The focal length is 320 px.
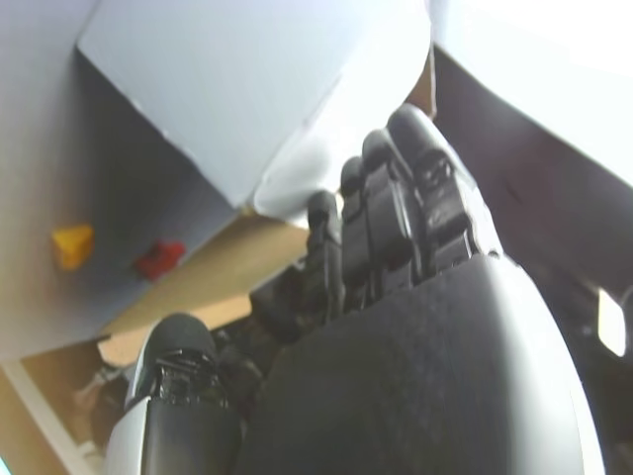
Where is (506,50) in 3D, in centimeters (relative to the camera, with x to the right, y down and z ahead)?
(19.4, -23.3, 37.2)

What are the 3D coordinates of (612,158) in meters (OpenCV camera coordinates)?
(0.332, -0.114, 0.389)

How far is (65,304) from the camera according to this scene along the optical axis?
0.36 m

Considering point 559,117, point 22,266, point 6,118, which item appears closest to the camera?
point 6,118

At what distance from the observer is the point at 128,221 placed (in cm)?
34.4

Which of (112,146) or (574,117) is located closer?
(112,146)

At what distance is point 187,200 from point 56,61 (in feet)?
0.65

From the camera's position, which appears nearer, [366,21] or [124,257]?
[366,21]

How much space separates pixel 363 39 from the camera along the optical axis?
0.475ft

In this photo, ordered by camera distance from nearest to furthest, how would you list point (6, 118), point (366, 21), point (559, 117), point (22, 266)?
point (366, 21) → point (6, 118) → point (22, 266) → point (559, 117)

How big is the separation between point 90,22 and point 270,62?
0.14 m

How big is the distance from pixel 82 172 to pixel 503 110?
1.632 feet

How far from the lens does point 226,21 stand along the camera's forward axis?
166 millimetres

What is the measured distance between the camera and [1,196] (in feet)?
0.76

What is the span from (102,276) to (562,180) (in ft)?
1.98

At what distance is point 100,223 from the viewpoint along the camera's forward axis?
319mm

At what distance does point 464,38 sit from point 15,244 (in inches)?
20.23

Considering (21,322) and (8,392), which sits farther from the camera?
(8,392)

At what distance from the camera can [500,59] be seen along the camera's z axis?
1.269 feet

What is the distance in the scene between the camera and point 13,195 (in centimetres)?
23.8

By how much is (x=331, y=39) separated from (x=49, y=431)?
72.1 centimetres

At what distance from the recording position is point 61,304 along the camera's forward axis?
13.98 inches

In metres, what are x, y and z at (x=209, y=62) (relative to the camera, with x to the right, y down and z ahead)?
(-0.068, -0.099, 0.169)
